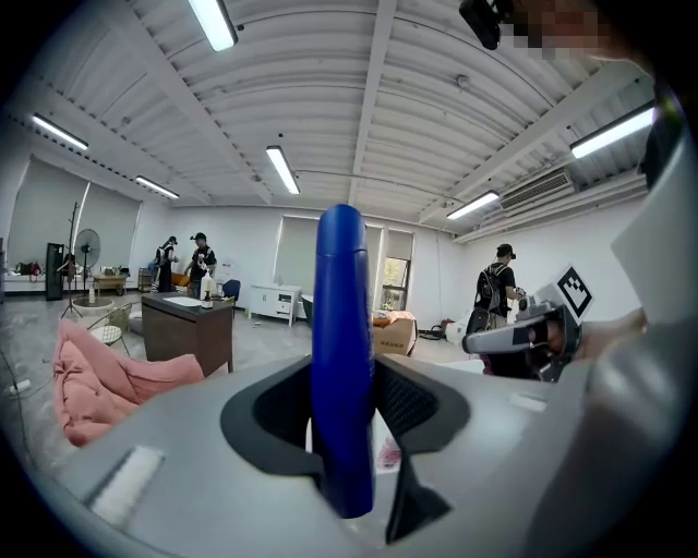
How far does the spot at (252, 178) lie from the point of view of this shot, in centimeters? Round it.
Close to 230 centimeters.
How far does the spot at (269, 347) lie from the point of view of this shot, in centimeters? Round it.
Around 230 centimeters.
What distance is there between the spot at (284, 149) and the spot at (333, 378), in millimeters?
~3085 millimeters
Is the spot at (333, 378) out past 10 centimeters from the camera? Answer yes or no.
No.
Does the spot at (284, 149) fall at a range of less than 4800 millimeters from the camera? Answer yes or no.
Yes.
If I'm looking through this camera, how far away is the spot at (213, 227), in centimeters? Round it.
377 centimeters or so.
